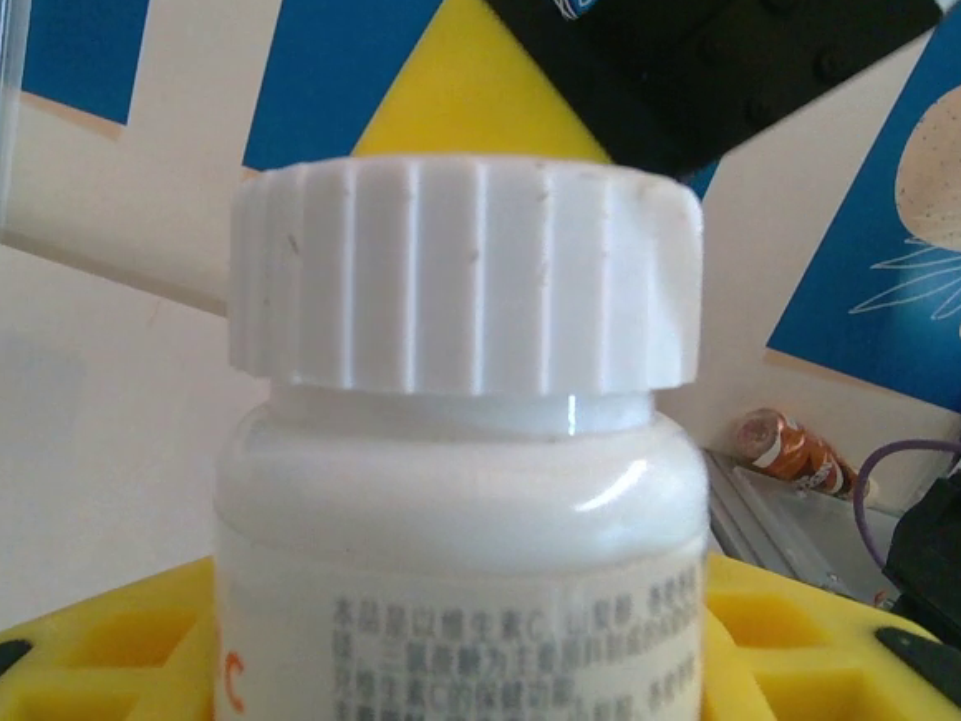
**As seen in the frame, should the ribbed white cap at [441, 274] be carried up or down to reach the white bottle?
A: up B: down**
B

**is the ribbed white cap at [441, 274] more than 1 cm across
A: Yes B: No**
A

